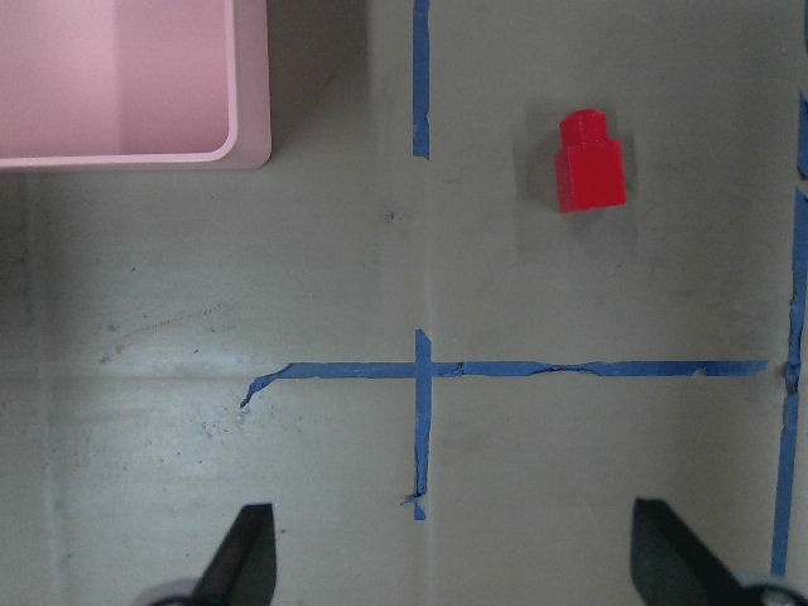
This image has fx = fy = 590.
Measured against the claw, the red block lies right.
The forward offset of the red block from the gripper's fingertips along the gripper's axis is 18.5 cm.
